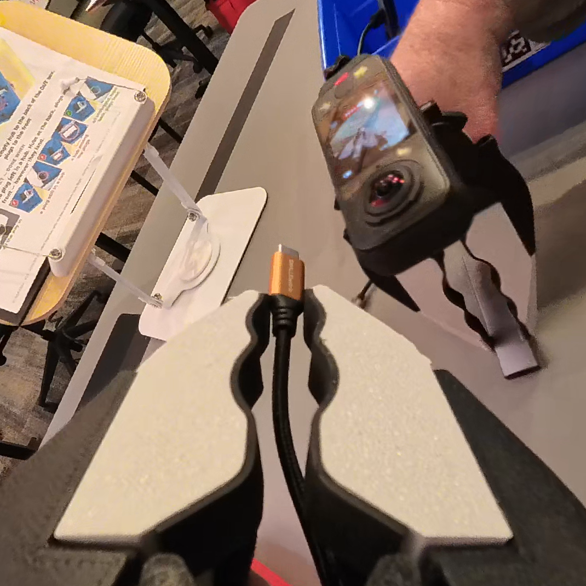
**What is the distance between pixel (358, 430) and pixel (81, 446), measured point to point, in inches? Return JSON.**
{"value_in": 1.9}

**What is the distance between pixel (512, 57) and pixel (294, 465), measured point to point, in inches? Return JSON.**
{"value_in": 15.9}

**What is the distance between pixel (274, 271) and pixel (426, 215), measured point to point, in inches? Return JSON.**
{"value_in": 2.3}

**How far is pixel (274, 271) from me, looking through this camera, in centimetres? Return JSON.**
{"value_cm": 14.1}

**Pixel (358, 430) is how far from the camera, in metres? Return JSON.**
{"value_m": 0.078}

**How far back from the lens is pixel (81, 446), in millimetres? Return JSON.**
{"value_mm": 74}

